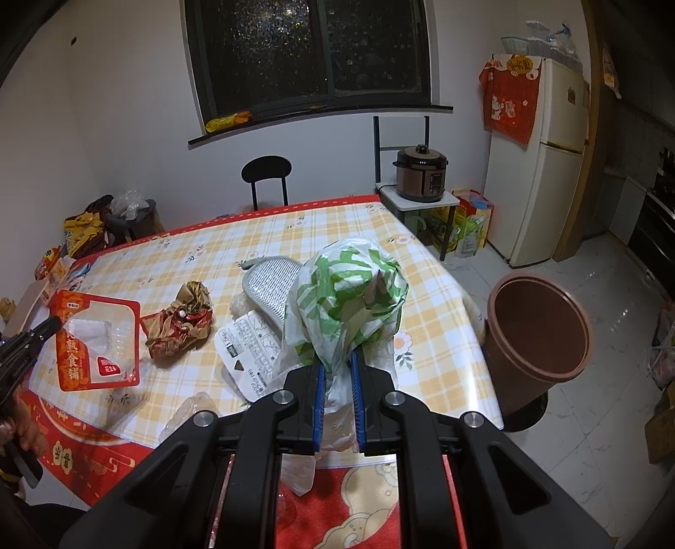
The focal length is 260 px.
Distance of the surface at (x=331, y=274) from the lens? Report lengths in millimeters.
104 millimeters.
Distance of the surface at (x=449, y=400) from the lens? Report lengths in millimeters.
264 millimeters.
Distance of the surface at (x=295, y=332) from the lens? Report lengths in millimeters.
113 millimeters.
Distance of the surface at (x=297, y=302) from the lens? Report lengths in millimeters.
113 millimeters.
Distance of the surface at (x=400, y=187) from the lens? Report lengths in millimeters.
1312 millimeters.
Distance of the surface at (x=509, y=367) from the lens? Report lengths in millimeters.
348 millimeters.
